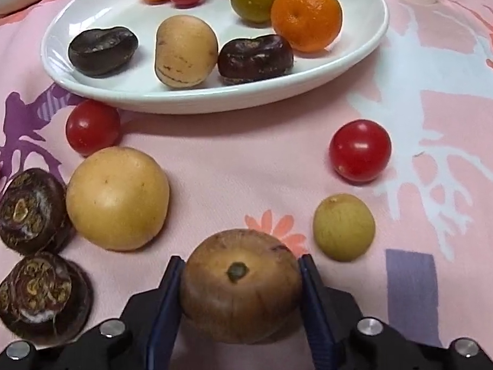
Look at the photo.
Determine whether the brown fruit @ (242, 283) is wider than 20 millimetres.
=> yes
